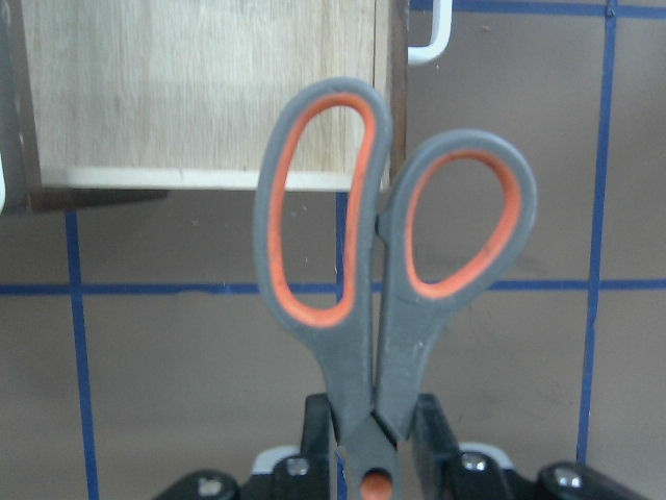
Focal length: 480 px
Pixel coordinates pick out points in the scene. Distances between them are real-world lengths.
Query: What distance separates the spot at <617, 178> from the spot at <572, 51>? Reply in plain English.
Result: roughly 12.1 cm
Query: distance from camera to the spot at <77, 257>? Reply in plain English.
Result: The depth is 42.9 cm.
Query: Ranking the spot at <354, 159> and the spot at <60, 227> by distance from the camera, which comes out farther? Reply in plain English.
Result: My answer is the spot at <60, 227>.
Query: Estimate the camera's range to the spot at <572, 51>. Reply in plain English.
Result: It's about 42.4 cm away.
